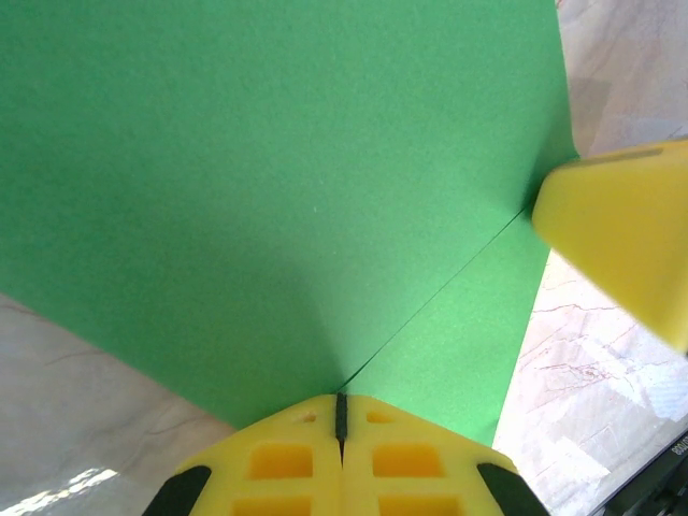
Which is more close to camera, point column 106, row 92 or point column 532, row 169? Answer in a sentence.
Comparing point column 106, row 92 with point column 532, row 169, the nearer to the camera is point column 106, row 92.
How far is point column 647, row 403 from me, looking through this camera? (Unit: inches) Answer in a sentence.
Point column 647, row 403 has a depth from the camera of 9.2 inches.
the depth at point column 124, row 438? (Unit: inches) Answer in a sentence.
In this image, the depth of point column 124, row 438 is roughly 2.7 inches.
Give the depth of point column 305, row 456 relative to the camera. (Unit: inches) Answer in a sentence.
The distance from the camera to point column 305, row 456 is 2.8 inches.
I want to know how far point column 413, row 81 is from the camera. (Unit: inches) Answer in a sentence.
The range from the camera to point column 413, row 81 is 2.8 inches.
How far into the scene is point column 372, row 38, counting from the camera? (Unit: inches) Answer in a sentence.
In this image, the depth of point column 372, row 38 is roughly 2.6 inches.
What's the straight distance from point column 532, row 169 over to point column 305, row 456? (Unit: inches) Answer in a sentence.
A straight line from point column 532, row 169 to point column 305, row 456 would be 3.1 inches long.
